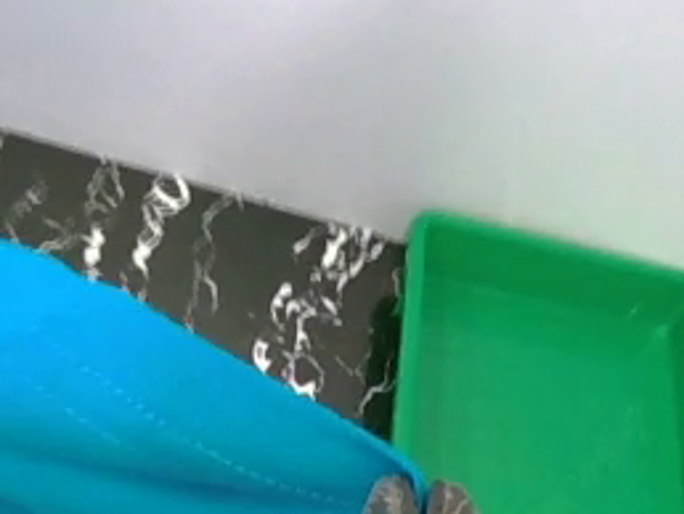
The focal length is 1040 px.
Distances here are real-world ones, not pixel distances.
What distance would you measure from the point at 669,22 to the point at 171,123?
35.6 centimetres

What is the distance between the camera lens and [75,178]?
79.6 cm

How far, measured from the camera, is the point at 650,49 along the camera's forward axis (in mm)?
647

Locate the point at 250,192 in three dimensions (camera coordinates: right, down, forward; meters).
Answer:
(-0.069, -0.048, 0.817)

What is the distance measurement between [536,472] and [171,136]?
1.186 ft

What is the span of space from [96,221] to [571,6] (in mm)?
368

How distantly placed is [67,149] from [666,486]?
514 millimetres

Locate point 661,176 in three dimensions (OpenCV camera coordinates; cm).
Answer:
(22.6, -5.7, 72.5)

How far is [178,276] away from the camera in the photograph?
76.3 centimetres

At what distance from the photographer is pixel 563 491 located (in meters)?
0.717

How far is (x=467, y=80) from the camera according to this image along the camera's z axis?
694 millimetres

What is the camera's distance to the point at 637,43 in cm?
64.6

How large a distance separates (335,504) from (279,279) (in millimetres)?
619

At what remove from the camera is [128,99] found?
2.515 feet

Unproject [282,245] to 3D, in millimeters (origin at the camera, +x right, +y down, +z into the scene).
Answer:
(-44, -7, 801)

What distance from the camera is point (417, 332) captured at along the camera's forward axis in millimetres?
702

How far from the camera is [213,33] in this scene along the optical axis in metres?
0.707

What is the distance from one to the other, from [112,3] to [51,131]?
0.463 ft
